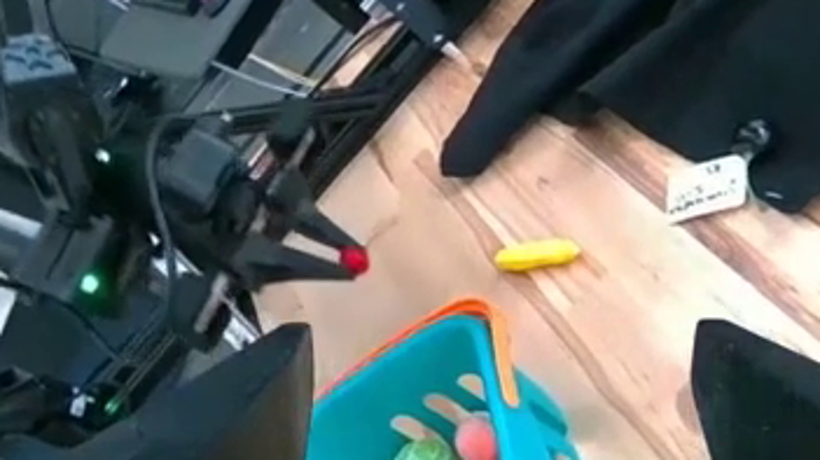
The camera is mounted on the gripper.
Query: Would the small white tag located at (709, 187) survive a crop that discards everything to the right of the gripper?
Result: no
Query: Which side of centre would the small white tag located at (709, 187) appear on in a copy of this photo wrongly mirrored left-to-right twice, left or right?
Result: right
